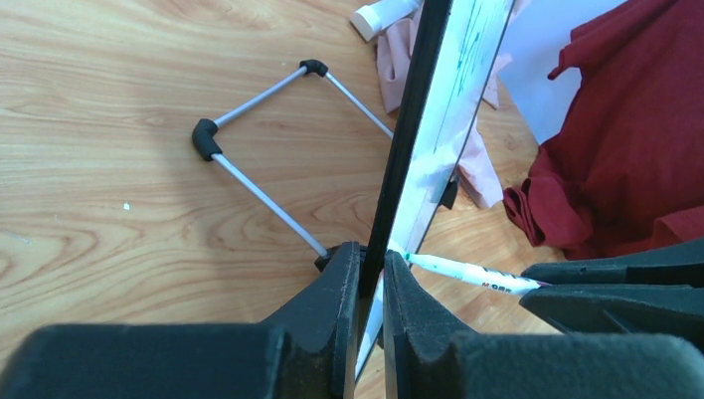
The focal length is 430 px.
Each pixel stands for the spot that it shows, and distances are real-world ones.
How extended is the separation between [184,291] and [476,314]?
0.796 ft

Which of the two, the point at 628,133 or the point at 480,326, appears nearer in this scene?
the point at 480,326

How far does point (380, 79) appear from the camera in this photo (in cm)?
43.5

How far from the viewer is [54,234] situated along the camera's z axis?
170mm

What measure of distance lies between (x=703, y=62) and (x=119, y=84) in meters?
0.660

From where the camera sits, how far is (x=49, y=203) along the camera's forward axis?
17.4 cm

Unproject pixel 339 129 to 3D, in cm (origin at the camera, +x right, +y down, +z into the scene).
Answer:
(-0.9, -5.5, 34.3)

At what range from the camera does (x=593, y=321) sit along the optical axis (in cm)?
20.1

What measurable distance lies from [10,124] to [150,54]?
0.089 m

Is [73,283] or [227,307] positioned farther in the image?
[227,307]

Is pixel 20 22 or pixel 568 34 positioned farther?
pixel 568 34

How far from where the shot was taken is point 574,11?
2.445 ft

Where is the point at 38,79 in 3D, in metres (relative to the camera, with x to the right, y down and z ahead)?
(-0.139, -0.053, 0.196)

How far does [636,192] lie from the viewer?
1.812 ft

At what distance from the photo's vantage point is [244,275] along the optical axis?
0.717ft

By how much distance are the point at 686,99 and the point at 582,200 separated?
18.6 centimetres

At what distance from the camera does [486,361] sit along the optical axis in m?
0.032
